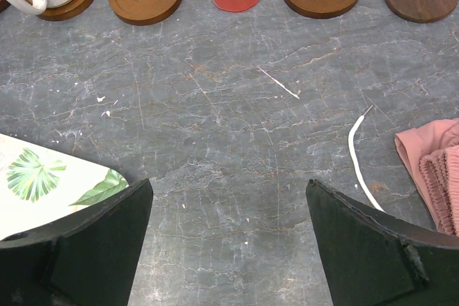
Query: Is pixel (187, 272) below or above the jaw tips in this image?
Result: below
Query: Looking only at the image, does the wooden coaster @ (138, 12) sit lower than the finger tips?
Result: no
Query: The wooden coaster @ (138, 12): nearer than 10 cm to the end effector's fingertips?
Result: no
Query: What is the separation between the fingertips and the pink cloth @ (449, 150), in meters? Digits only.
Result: 0.230
